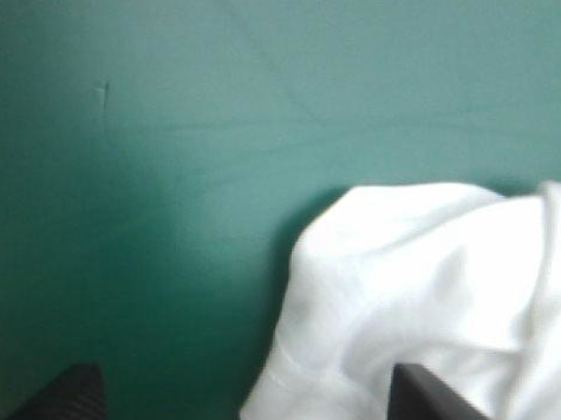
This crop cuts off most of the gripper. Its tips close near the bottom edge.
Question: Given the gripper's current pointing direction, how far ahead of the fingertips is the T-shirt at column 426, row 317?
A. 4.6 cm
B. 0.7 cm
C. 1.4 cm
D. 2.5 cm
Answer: D

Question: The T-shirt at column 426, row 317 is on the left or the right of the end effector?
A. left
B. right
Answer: B

